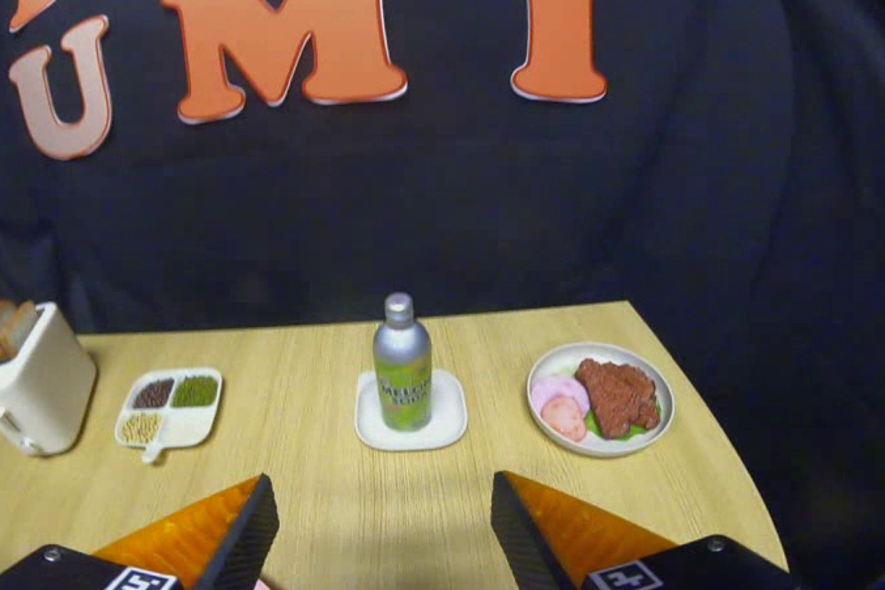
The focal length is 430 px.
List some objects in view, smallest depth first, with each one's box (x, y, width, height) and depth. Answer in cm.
1. green silver bottle: [373, 293, 58, 139], 41.3 cm
2. brown cooked meat: [574, 358, 85, 80], 45.8 cm
3. white divided spice dish: [114, 368, 110, 96], 53.8 cm

